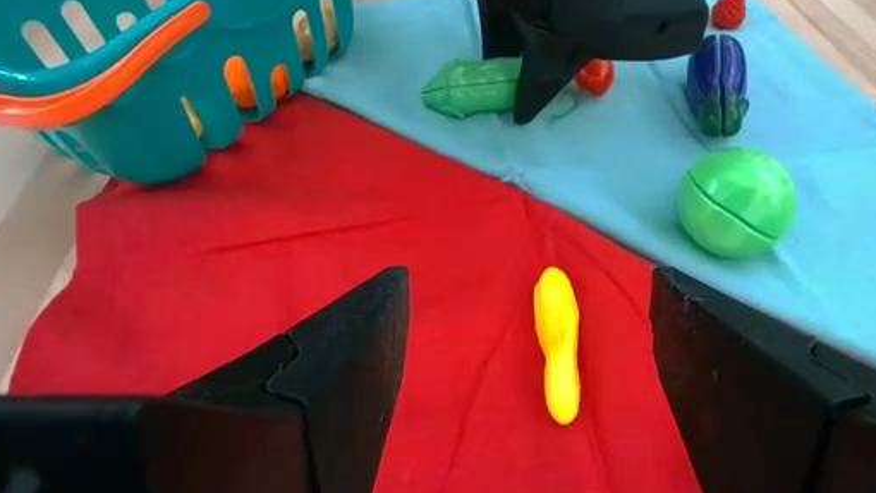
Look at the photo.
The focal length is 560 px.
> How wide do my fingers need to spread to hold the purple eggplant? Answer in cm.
Around 3.3 cm, I'd say.
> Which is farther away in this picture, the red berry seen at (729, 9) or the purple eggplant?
the red berry
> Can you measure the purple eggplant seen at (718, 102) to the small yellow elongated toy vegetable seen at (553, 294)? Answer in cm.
Approximately 15.6 cm.
